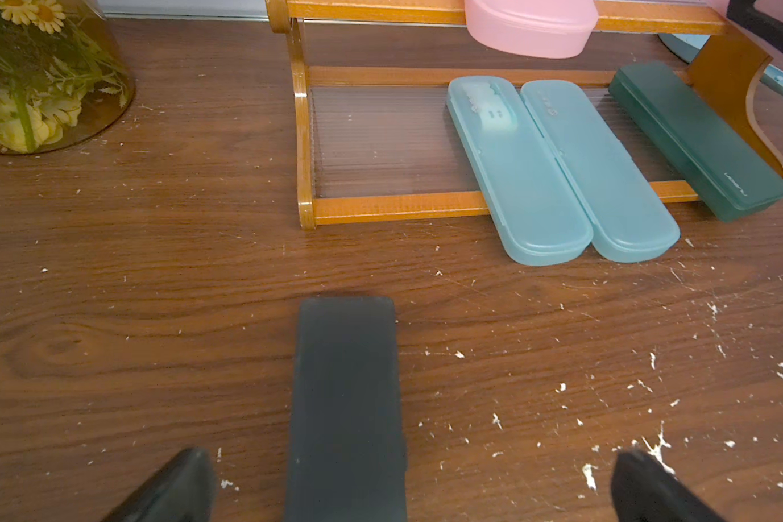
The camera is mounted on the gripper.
Determine the axial distance between the fingertips and the black case at pixel <345, 418>. (Unit: centimeters) No need to be exact.
=> 10
Is the dark green case at pixel <700, 142> to the gripper's left or to its right?
=> right
Along the direction of approach, how far does the dark green case at pixel <700, 142> lie ahead of the tips, in centimeters? No need to be exact.
=> 33
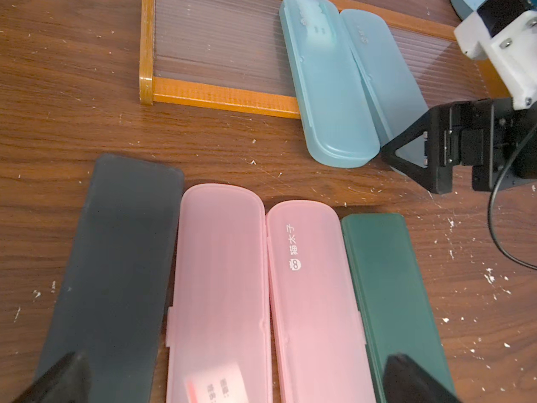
Determine the axial distance between the fingertips and the black case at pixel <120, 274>. (Unit: centimeters) No need to be exact.
=> 9
Is the pink cases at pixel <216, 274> to the gripper's left or to its right?
=> left
Along the direction of approach, how far does the pink cases lie ahead of the tips, in centimeters? No need to be exact.
=> 11
